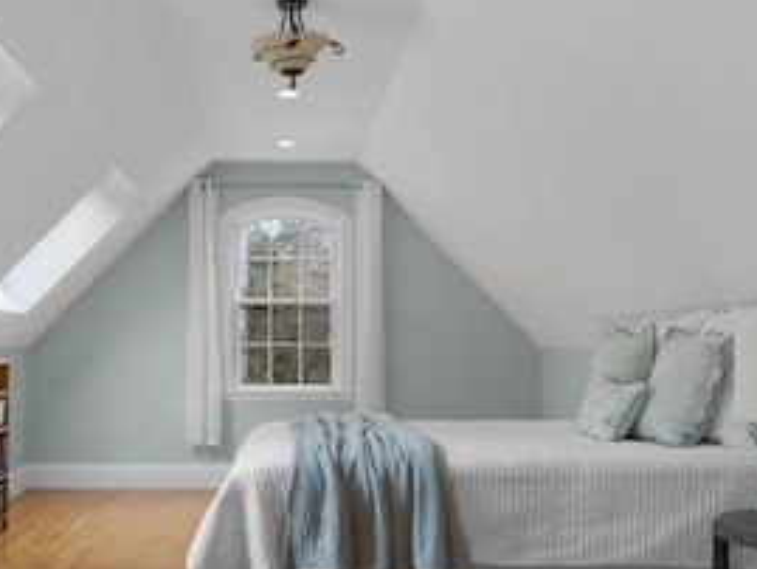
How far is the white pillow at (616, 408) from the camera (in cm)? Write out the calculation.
Edges: (578, 411), (641, 411)
Physical span ≈ 23.7 cm
Span in the image = 641 - 578 = 63 px
Focal length ≈ 960 px
Depth = focal length * physical span / span in the image = 960 * 23.7 / 63 = 361.1 cm
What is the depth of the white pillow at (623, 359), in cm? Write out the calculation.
Edges: (592, 354), (656, 354)
Physical span ≈ 26.7 cm
Span in the image = 656 - 592 = 64 px
Depth = focal length * physical span / span in the image = 960 * 26.7 / 64 = 400.5 cm
